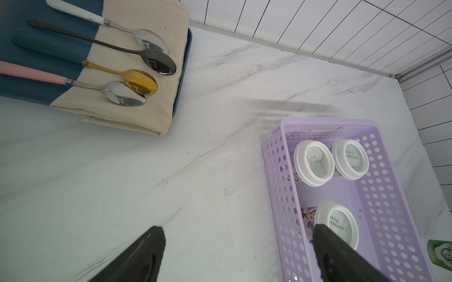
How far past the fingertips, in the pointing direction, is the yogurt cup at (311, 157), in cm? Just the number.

16.6

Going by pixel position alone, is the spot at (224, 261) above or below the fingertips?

Below

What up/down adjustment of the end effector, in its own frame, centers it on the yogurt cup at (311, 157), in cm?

down 5.5

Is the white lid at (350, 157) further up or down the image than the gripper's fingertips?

Up

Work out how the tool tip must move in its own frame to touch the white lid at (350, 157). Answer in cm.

right 22.1, then down 7.1, then forward 19.1

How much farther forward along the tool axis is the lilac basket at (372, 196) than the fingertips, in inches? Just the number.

7.7

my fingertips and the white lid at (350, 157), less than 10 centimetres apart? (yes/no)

No

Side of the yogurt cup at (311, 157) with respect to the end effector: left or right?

right

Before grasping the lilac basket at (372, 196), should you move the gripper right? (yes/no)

Yes

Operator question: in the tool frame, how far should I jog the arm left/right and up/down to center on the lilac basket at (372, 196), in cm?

right 30.6, then down 17.0

